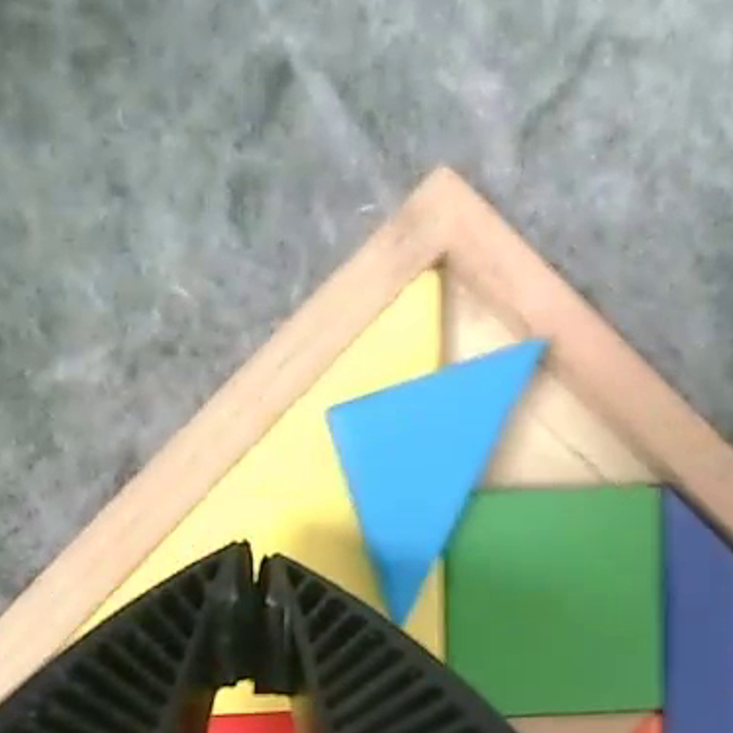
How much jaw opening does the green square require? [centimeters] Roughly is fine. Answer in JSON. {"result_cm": 4}
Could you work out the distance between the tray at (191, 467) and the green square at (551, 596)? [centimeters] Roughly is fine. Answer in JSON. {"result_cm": 6}
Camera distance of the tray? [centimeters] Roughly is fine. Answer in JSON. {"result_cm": 14}
